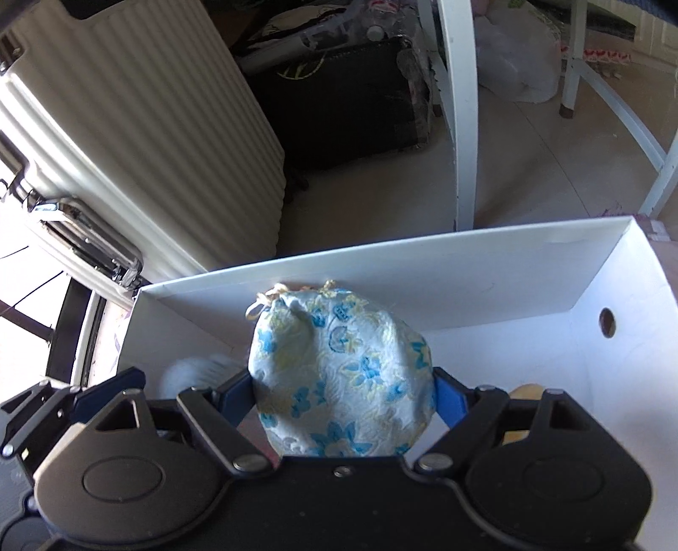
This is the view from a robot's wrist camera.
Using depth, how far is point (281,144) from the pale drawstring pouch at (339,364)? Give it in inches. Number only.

20.6

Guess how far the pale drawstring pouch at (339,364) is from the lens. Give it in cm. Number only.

12.0

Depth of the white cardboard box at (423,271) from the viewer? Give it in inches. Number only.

6.2

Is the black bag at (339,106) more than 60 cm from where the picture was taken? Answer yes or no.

no

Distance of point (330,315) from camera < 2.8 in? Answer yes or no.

no

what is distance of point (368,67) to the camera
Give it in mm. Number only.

409

